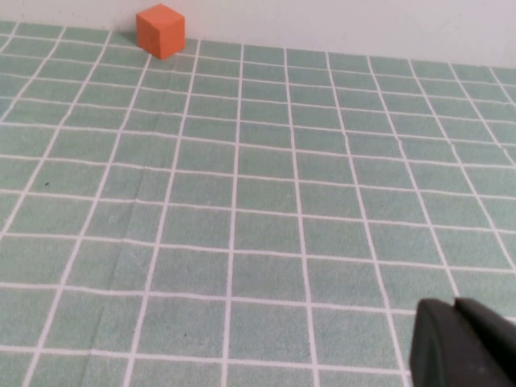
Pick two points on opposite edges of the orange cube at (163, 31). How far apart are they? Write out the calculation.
Real size ~ 5.3 cm
Endpoints: (135, 31), (185, 31)
Size in the image = 185 - 135 = 50 px
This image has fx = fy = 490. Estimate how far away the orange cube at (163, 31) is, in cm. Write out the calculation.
Depth = focal length * real size / size in the image = 490 * 5.3 / 50 = 51.9 cm
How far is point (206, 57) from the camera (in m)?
0.549
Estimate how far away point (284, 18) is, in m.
0.566
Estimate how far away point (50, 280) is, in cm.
29.7
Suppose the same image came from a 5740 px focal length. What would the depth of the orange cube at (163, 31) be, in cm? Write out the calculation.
Depth = focal length * real size / size in the image = 5740 * 5.3 / 50 = 608.4 cm
